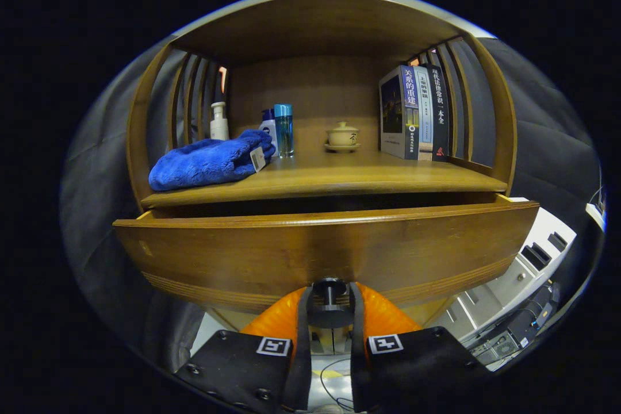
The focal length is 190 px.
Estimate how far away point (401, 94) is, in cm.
28.8
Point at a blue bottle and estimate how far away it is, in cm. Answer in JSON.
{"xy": [284, 115], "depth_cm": 35.7}
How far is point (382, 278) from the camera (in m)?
0.14
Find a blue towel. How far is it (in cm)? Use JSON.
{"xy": [213, 161], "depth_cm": 17.7}
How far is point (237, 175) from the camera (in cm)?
20.0
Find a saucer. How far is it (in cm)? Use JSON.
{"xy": [340, 148], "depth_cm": 41.7}
